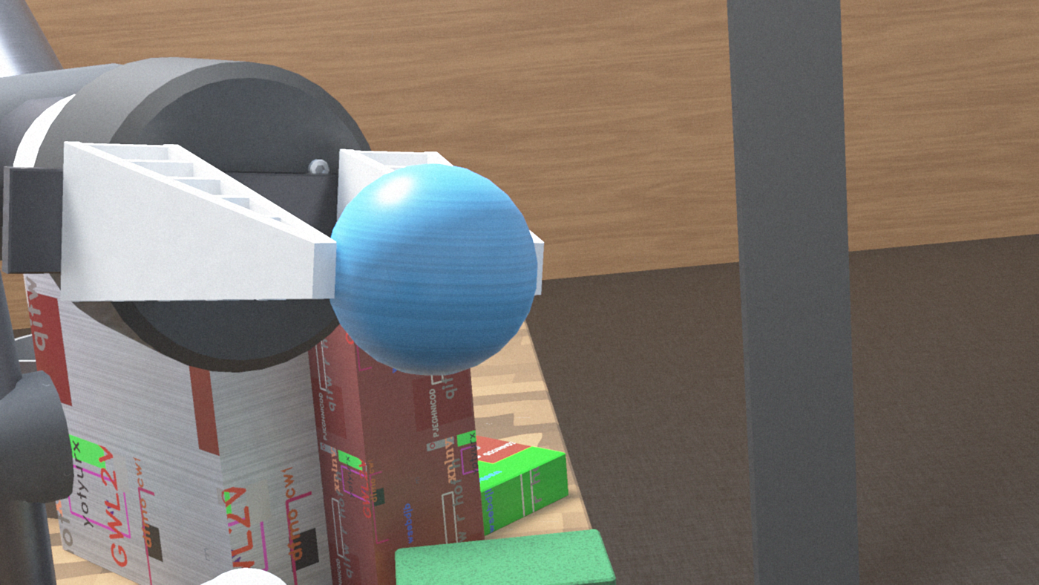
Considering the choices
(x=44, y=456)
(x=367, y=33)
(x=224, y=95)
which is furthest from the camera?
(x=367, y=33)

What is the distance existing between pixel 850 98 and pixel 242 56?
1.48 m

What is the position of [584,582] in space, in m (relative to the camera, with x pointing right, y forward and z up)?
(0.029, 0.793, -0.128)

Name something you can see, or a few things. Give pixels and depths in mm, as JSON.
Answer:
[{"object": "ball", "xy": [433, 269], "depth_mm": 317}]

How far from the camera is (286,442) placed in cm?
85.7

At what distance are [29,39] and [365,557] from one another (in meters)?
0.35

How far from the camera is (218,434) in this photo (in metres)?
0.83

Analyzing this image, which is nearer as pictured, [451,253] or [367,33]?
[451,253]

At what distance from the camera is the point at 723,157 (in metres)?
4.41

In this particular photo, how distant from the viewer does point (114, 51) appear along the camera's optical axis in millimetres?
4224

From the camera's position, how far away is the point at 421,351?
32.4cm

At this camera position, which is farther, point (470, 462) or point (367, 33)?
point (367, 33)

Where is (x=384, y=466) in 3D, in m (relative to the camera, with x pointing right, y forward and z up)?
(-0.064, 0.846, -0.082)

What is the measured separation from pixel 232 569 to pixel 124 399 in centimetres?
10.8

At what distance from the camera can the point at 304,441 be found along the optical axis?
2.834ft

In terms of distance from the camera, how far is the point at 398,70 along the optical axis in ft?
14.09

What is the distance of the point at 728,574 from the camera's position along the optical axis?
254.9cm

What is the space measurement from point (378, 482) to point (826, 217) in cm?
139.7
